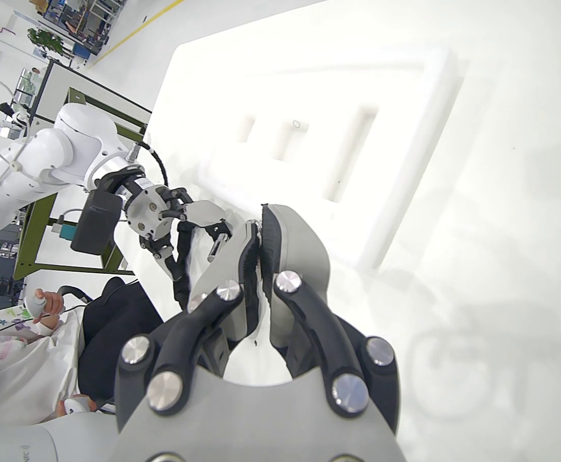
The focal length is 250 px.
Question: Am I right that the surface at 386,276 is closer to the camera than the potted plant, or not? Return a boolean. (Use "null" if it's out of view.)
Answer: true

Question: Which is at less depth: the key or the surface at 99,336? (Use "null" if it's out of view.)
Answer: null

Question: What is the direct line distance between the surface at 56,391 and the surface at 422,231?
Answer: 106.8 centimeters

